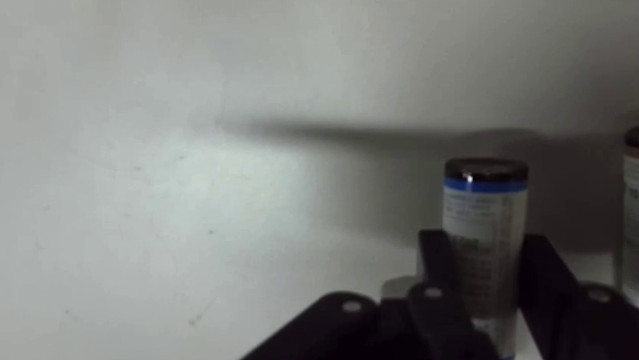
What distance is there between the table at column 117, row 297 and the small bottle at column 485, row 215? Measure in inches. Answer: 5.2 inches
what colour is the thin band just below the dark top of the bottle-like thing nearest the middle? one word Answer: blue
Need depth of the table at column 117, row 297 from the camera. Measure in inches. Answer: 8.1 inches
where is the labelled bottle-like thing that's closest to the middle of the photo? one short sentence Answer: it's between the gripper's fingers.
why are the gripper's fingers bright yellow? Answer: they're not, they're black
